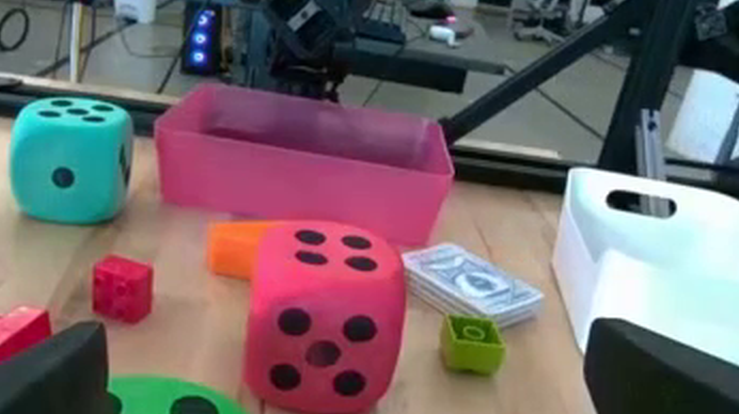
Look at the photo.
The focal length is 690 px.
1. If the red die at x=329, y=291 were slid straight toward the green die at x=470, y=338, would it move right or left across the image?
right
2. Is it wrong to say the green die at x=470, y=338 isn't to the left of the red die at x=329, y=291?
no
